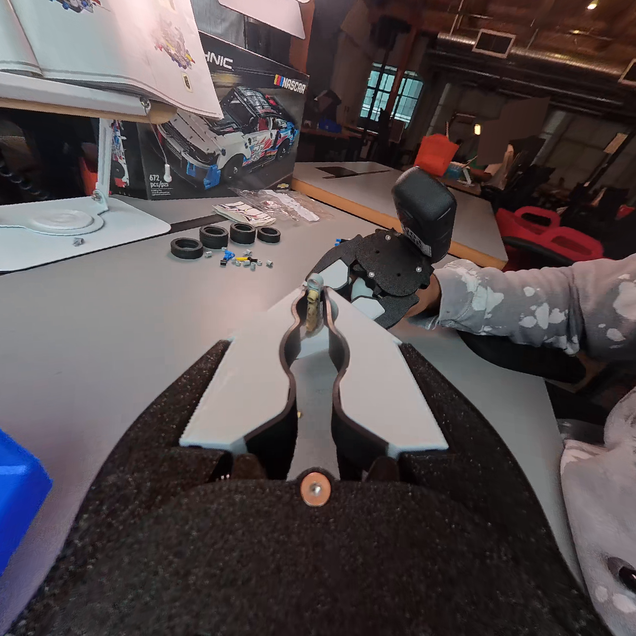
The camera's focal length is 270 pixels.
Measured in 3D, the distance from the thin holed beam near (312, 310) to the spot at (89, 286) is 29.4 cm.
The camera sees the blue bin near (17, 498) at a depth of 11.7 cm.
Measured from the camera, the thin holed beam near (312, 310) is 13.9 cm away.
The grey table near (103, 326) sits 25.7 cm from the camera.
For the spot at (569, 173) versus the spot at (20, 367), the deeper object is the spot at (569, 173).
In the real scene, the spot at (382, 171) and the grey table near (103, 326) are separated by 149.2 cm, point to point.
Depth comparison of the spot at (507, 176) and the spot at (19, 531): the farther is the spot at (507, 176).
Seen from the camera, of the spot at (89, 286) and the spot at (426, 456) the further one is the spot at (89, 286).
